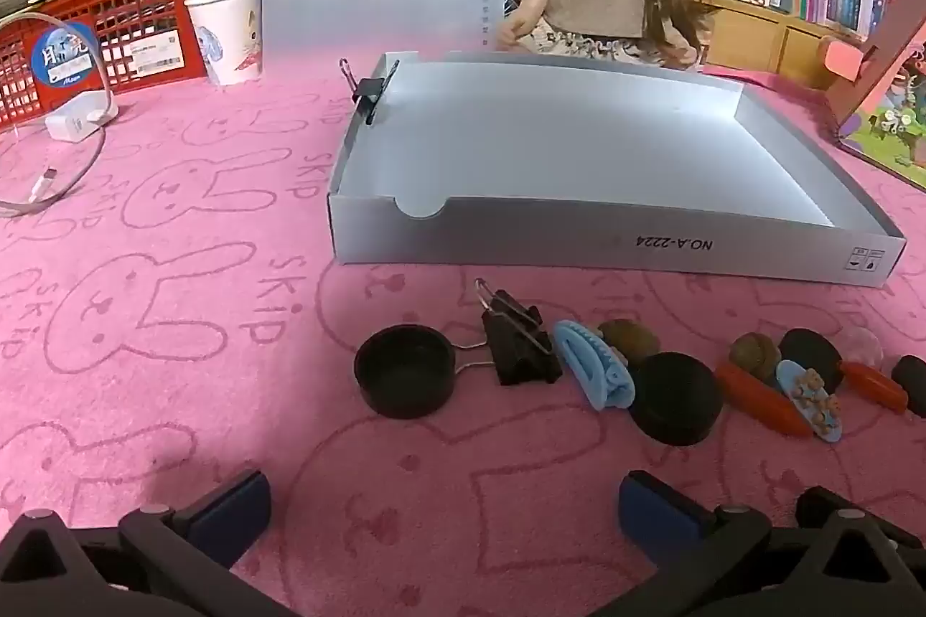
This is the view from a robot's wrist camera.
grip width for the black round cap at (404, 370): 3.3 cm
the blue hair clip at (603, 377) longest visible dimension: 3.6 cm
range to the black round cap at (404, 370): 18.0 cm
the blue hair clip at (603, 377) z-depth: 16.9 cm
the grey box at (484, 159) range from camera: 29.4 cm
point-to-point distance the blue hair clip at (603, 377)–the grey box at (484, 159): 17.4 cm
